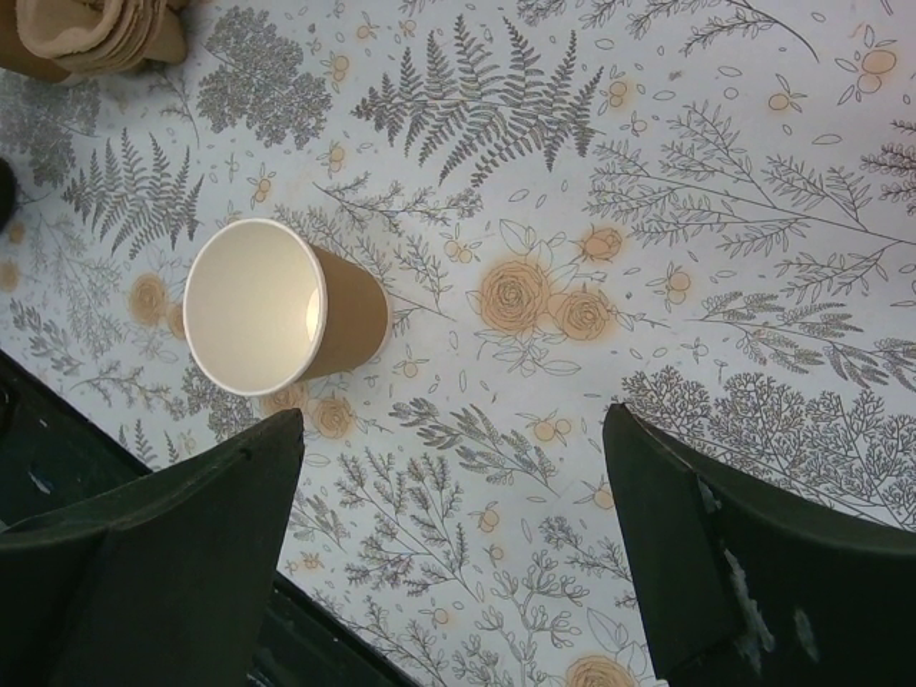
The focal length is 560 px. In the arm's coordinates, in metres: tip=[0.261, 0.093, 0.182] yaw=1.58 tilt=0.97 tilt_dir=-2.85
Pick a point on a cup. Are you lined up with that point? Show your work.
Cup: at (281, 314)
Where the gripper would land if lowered vertically: (572, 399)
Error right in the picture ≈ -0.173 m
Error up in the picture ≈ 0.050 m
Picture right, in the arm's axes = (cos(yaw), sin(yaw)) = (cos(1.58), sin(1.58)) = (-0.009, 1.000)
Picture up, in the arm's axes = (-sin(yaw), cos(yaw)) = (-1.000, -0.009)
Move = error right × picture right + error up × picture up = -0.173 × (-0.009, 1.000) + 0.050 × (-1.000, -0.009) = (-0.048, -0.173) m
Goal = tip + move = (0.261, 0.093) + (-0.048, -0.173) = (0.213, -0.080) m
Distance to move = √((-0.048)² + (-0.173)²) = 0.180 m
Lined up (within 0.02 m)? 0.180 ≥ 0.02, so no
